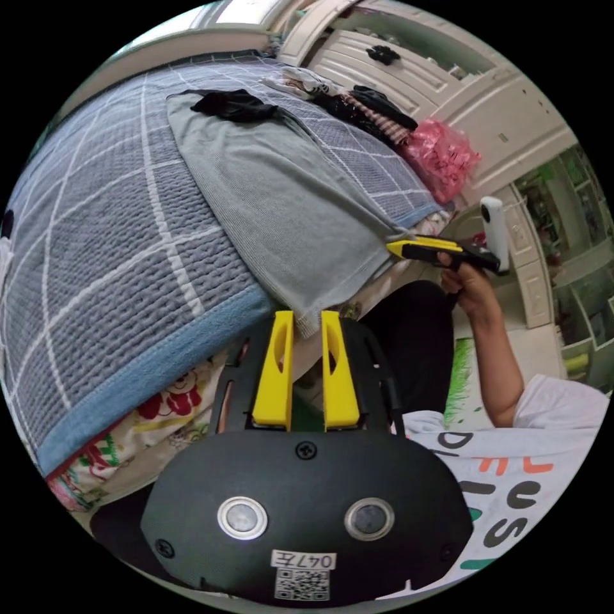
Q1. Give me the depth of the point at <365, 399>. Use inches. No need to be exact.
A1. Approx. 3 in

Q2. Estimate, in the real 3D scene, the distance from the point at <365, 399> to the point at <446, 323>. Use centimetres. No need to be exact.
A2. Approx. 37 cm

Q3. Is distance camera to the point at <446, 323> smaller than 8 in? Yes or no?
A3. No

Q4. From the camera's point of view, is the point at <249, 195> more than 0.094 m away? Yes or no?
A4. Yes

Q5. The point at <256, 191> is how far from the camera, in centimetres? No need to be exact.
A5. Approx. 20 cm

